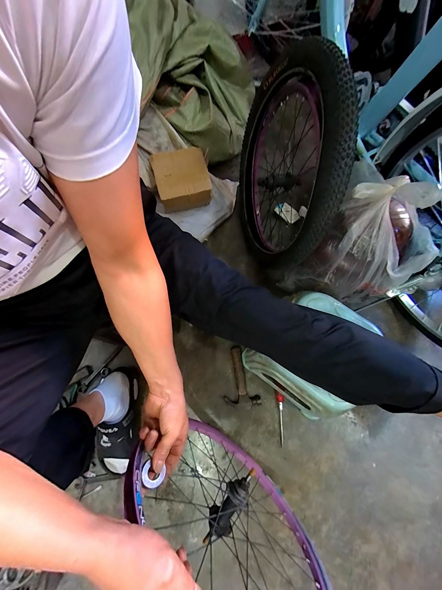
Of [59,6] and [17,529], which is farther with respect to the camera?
[17,529]

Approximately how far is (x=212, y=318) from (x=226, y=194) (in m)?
0.594

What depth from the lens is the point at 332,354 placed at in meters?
0.398

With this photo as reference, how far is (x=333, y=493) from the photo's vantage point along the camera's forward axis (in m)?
0.581

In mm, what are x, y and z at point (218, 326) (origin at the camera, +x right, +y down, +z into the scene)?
(-5, 61, 427)

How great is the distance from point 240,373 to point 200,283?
39.6 centimetres

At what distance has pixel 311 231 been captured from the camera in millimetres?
469

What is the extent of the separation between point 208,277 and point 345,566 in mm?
775

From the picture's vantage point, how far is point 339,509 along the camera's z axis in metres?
0.572

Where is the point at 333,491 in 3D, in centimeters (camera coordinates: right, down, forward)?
(29.6, 51.7, 57.9)

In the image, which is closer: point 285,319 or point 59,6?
point 59,6

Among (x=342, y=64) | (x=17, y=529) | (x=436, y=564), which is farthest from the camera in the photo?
(x=436, y=564)

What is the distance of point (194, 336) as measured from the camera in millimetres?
729

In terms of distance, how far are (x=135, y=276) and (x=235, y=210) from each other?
64.7 cm

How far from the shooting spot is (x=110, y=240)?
0.801 ft

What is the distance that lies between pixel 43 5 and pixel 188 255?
10.83 inches

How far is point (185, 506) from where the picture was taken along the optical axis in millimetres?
589

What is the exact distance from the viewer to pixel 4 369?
306 millimetres

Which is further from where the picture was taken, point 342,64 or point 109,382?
point 109,382

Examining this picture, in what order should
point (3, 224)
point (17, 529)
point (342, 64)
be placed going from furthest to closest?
point (342, 64), point (17, 529), point (3, 224)

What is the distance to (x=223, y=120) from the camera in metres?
0.749

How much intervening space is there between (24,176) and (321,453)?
2.640 ft

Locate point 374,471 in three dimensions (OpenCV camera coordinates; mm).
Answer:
(413, 473, 591)
